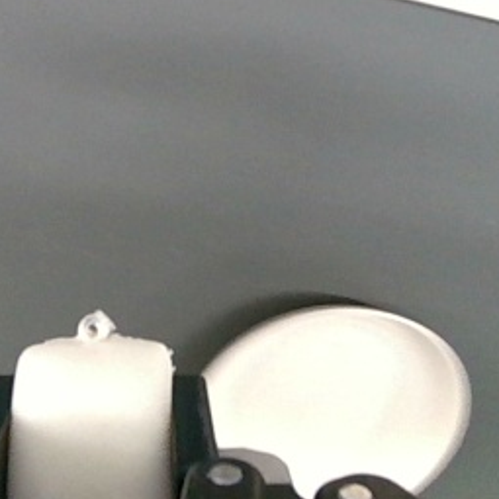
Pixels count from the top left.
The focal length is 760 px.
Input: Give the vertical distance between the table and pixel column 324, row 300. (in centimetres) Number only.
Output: 0.0
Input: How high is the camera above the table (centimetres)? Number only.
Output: 41.9
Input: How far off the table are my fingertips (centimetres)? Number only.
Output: 29.4
